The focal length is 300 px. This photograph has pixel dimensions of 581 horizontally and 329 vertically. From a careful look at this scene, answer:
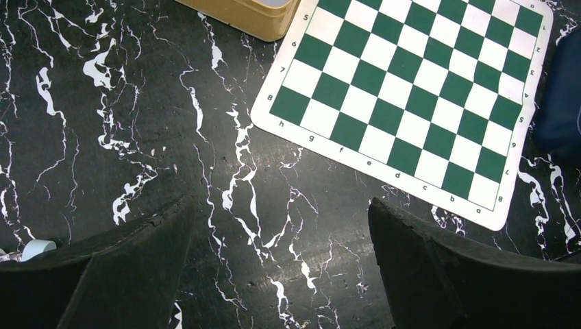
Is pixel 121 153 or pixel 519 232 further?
pixel 519 232

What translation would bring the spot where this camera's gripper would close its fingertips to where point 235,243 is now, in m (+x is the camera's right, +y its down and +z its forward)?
(-0.049, 0.062, 0.159)

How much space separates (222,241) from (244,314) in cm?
7.7

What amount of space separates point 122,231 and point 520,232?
1.436 feet

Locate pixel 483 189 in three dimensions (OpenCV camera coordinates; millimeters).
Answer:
(243, 27, 360)

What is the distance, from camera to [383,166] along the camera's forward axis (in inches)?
13.56

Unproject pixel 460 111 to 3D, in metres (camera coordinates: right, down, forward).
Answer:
(0.221, -0.071, 0.371)

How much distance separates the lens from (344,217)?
330 mm

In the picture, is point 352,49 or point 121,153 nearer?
point 121,153

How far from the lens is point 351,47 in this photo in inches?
14.16

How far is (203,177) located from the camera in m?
0.31

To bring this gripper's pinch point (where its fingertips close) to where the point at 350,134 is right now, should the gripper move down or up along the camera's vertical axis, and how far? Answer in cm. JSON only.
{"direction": "up", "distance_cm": 5.6}

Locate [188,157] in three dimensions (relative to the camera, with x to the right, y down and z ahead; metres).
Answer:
(-0.102, -0.011, 0.313)

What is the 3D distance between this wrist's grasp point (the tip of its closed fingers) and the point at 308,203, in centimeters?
18.0

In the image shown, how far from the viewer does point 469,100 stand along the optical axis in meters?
0.38

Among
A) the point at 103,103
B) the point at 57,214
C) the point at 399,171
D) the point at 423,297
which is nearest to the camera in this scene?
the point at 423,297

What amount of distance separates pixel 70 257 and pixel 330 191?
279mm

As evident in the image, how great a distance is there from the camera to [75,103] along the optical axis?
30.3 centimetres

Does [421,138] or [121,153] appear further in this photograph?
[421,138]

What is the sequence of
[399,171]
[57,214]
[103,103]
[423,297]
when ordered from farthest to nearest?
[399,171] → [103,103] → [57,214] → [423,297]

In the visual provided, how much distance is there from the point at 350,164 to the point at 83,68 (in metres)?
0.31

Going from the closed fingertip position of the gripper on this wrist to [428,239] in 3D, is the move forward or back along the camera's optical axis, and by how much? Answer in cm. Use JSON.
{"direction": "back", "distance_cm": 6.0}

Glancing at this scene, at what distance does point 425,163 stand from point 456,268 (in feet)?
1.01

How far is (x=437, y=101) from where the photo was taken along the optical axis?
1.206ft

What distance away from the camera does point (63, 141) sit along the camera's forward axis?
0.973 feet

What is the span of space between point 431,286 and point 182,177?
27.1 cm

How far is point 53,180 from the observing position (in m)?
0.29
